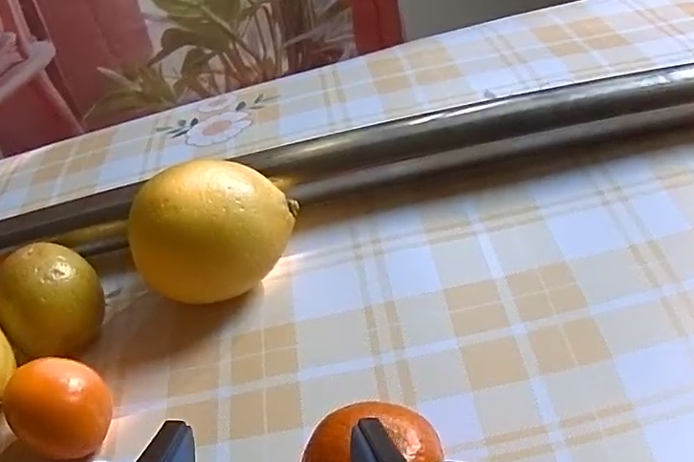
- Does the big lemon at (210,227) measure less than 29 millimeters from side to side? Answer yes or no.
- No
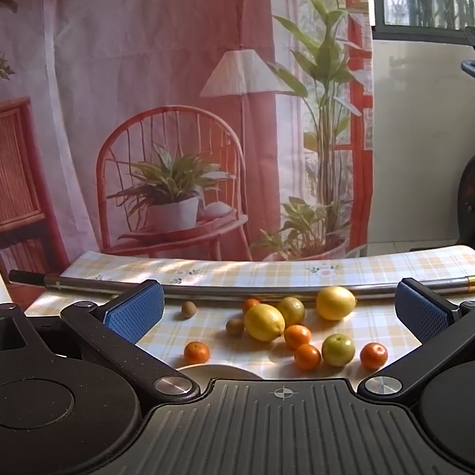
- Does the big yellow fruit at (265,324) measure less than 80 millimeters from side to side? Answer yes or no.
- Yes
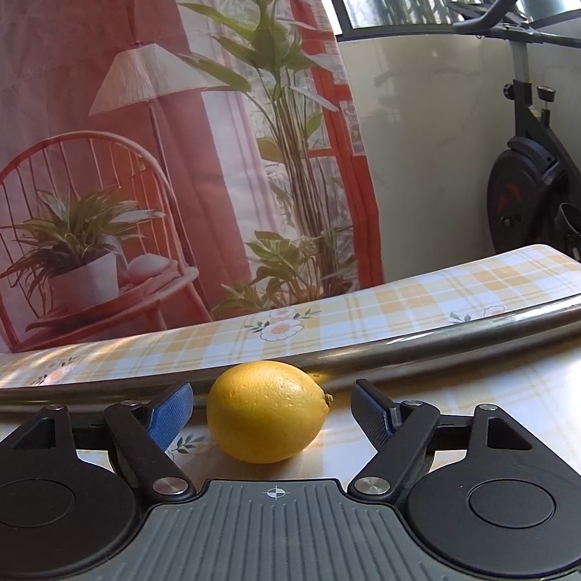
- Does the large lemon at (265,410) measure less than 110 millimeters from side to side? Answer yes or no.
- Yes
